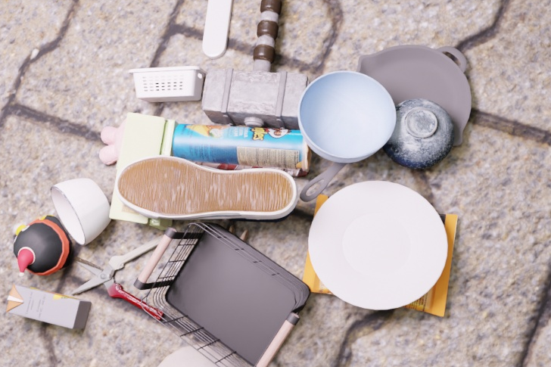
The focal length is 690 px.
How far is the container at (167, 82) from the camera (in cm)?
122.2
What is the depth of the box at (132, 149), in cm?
117.7
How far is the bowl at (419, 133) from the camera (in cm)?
108.0
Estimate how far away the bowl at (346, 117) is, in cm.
108.8
